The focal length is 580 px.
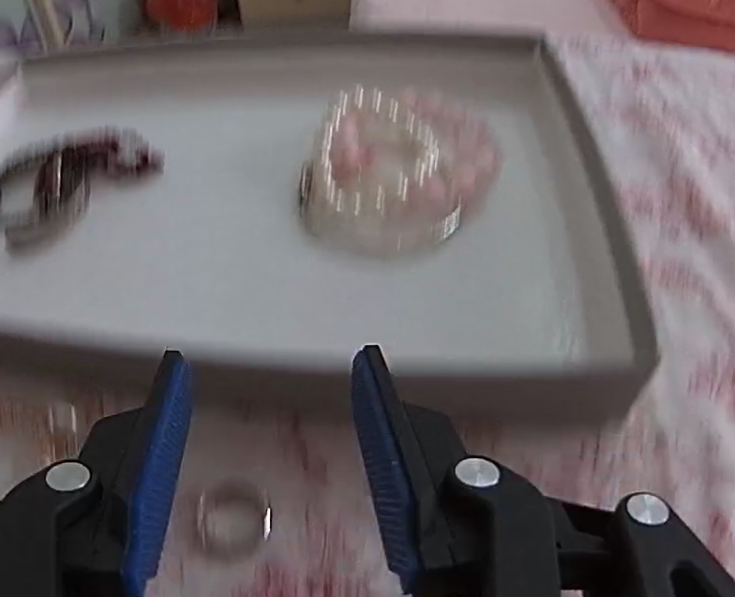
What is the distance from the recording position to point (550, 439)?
6.73 inches

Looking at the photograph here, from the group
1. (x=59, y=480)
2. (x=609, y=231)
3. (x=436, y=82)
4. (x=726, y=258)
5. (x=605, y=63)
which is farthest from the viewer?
(x=605, y=63)

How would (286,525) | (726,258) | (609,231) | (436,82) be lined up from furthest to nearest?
(436,82), (726,258), (609,231), (286,525)

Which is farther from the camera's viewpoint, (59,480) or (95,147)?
(95,147)

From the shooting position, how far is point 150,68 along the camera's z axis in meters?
0.301

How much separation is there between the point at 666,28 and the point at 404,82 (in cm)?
94.8

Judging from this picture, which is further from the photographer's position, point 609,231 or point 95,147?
point 95,147

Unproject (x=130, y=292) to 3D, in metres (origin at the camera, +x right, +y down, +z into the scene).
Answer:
(-0.091, -0.001, 0.211)

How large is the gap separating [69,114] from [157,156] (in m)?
0.086

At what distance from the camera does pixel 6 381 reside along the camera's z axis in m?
0.182

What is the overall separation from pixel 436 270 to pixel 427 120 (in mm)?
90

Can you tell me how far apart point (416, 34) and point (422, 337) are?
0.175 m

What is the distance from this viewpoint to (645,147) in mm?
264

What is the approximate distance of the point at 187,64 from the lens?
299mm

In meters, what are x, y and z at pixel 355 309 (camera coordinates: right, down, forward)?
(-0.004, 0.004, 0.205)

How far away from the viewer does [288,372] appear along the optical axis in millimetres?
153

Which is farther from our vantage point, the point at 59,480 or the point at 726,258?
the point at 726,258

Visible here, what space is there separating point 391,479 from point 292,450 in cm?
9.2

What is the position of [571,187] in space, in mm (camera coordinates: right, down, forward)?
(88, -44, 233)

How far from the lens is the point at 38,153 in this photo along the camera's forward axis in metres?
0.258

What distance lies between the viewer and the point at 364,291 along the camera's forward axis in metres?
0.210

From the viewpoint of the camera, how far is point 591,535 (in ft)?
0.251

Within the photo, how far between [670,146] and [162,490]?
0.926 feet
